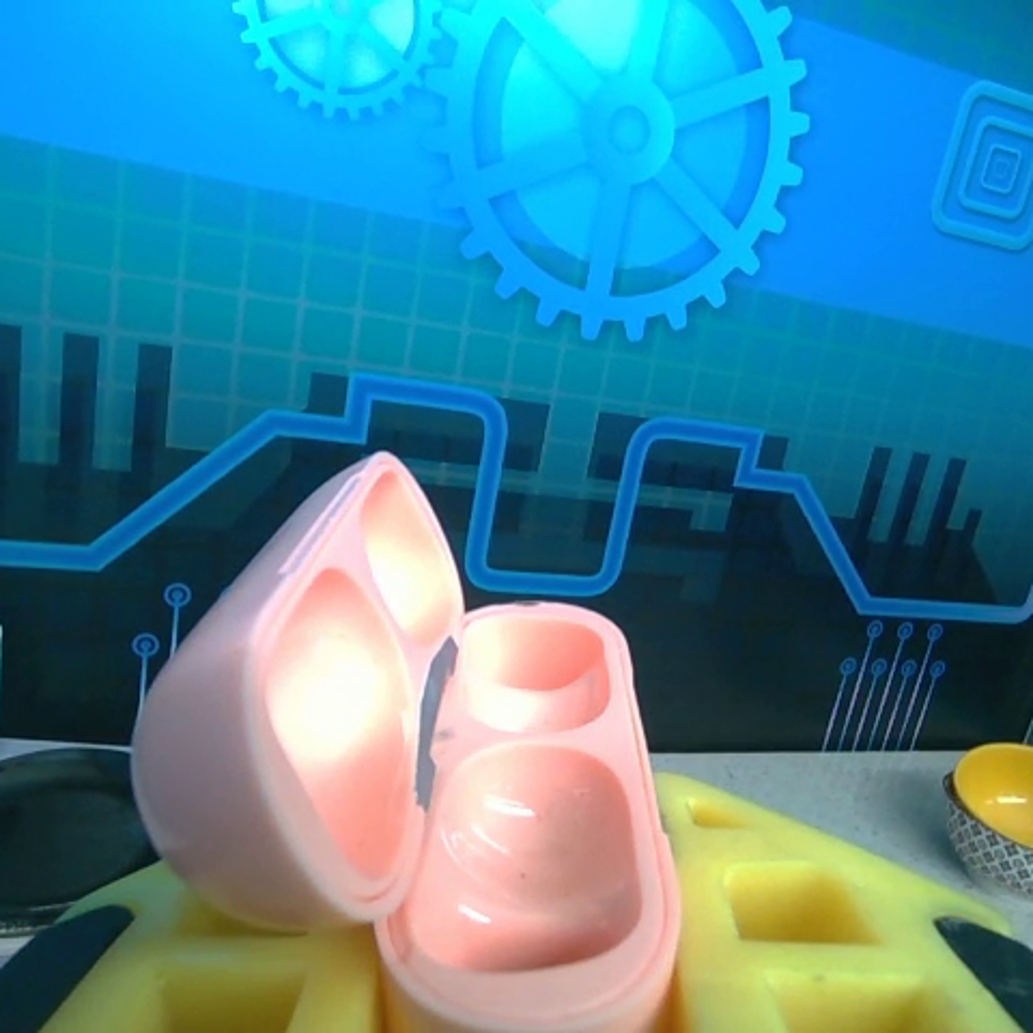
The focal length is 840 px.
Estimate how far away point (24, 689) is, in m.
0.572
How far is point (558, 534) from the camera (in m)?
0.660
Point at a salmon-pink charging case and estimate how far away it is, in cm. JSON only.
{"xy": [362, 752], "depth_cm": 6.7}
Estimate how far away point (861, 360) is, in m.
0.696
